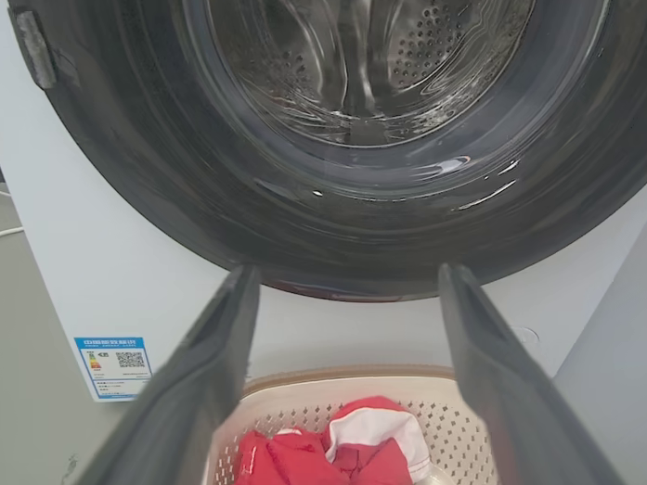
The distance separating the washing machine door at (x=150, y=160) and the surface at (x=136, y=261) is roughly 12.9 centimetres.
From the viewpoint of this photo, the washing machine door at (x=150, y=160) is 34.9 centimetres away.
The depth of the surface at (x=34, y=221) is 40.9 centimetres.
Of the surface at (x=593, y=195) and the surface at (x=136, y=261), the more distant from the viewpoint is the surface at (x=136, y=261).
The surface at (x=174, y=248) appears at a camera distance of 43.3 centimetres.
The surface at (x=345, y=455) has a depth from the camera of 47.0 centimetres.
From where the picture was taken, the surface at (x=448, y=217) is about 39.4 centimetres away.
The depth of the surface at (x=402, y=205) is 39.7 centimetres.
